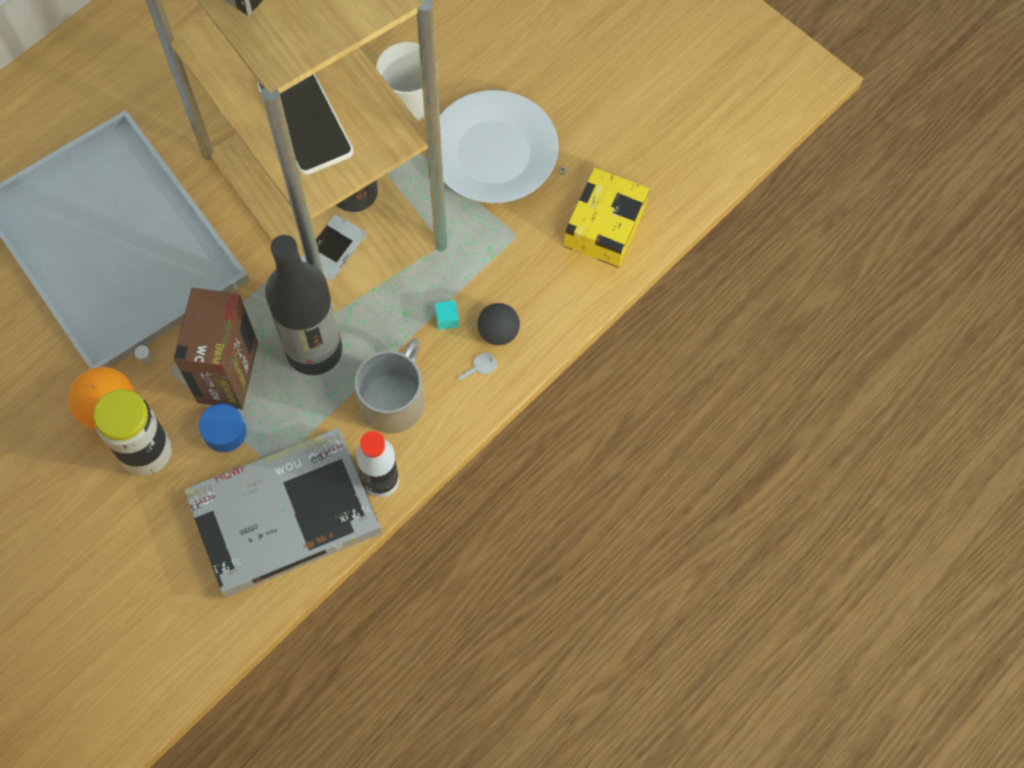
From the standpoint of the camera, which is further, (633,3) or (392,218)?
(633,3)

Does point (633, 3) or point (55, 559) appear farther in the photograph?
point (633, 3)

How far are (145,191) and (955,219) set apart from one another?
69.26 inches

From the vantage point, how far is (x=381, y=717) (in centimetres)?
260.8

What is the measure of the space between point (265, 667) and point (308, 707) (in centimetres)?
11.0

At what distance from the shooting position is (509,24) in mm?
2097

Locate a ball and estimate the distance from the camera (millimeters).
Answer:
[498, 324], 1863 millimeters

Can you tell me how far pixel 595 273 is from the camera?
1952 mm

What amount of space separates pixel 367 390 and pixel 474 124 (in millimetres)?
427

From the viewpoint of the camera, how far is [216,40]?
1.753m

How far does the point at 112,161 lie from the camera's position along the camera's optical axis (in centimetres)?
200.1

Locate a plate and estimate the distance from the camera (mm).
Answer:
(496, 146), 2018 mm

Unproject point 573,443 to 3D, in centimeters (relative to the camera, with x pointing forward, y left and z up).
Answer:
(280.6, -12.0, -11.7)

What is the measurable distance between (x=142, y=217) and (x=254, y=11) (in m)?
0.593

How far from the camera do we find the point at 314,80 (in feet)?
5.660

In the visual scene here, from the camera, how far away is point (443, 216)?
6.141 ft

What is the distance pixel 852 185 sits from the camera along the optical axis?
3024mm

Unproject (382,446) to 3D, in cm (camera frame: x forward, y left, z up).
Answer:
(170.2, 15.4, -7.4)

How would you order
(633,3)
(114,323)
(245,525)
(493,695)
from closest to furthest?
(245,525) → (114,323) → (633,3) → (493,695)
